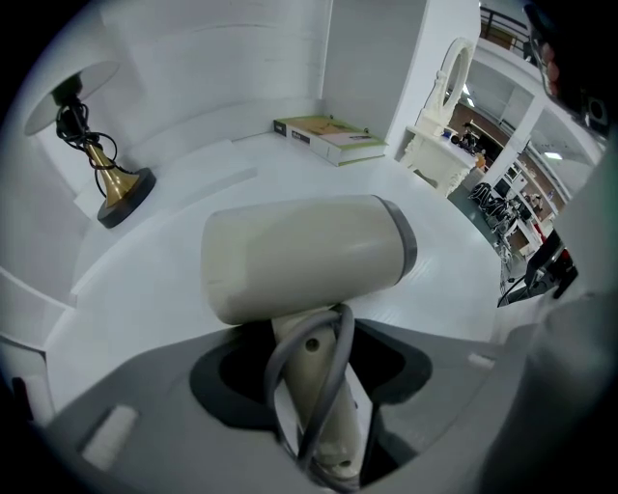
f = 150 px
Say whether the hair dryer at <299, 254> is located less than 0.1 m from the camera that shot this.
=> yes
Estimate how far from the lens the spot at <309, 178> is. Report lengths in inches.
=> Its depth is about 8.0 in.
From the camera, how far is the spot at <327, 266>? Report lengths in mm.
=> 74 mm, roughly.
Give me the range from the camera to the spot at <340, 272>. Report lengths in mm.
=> It's roughly 64 mm from the lens.
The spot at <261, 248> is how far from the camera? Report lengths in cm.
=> Looks like 6.2 cm.
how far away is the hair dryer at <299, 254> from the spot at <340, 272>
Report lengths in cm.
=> I get 2.1 cm.
